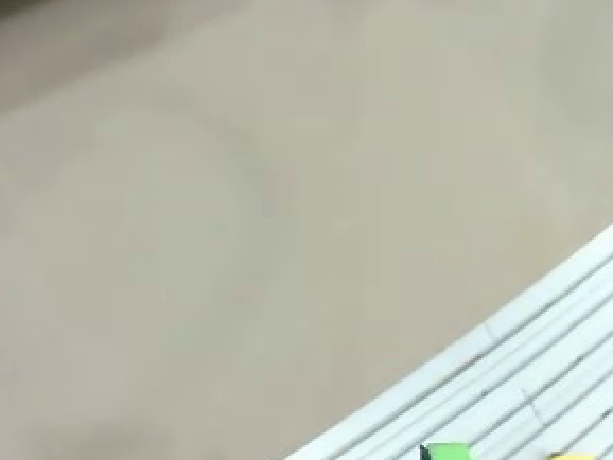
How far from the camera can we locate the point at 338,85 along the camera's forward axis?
1.836 feet

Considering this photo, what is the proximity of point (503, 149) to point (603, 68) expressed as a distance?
0.140 meters

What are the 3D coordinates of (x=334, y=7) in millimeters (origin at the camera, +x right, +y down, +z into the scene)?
(24, -170, 577)

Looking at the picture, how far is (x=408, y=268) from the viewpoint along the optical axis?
1.762ft

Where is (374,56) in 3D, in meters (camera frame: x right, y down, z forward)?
(0.053, -0.131, 0.574)

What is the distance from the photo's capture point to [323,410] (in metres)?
0.497

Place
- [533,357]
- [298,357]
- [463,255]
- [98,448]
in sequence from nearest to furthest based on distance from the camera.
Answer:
[98,448], [298,357], [463,255], [533,357]

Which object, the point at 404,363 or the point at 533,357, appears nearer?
the point at 404,363

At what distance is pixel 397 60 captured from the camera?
57.8 cm

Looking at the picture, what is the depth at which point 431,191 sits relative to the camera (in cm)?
55.6

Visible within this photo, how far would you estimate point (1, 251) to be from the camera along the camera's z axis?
0.472 m

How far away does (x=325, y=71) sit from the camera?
1.837ft

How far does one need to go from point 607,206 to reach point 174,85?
350mm

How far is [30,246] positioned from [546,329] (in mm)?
474

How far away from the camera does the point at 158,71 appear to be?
529mm

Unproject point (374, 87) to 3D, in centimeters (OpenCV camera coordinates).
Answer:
(5.2, -10.5, 56.6)

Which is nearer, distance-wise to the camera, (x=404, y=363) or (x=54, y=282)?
(x=54, y=282)

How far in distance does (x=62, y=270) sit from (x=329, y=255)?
17.9cm

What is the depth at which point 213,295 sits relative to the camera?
1.637 feet

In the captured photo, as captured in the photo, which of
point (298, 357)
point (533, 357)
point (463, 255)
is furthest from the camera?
point (533, 357)

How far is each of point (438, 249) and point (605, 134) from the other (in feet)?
0.634

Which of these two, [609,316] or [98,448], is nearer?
[98,448]

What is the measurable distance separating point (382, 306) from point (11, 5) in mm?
341
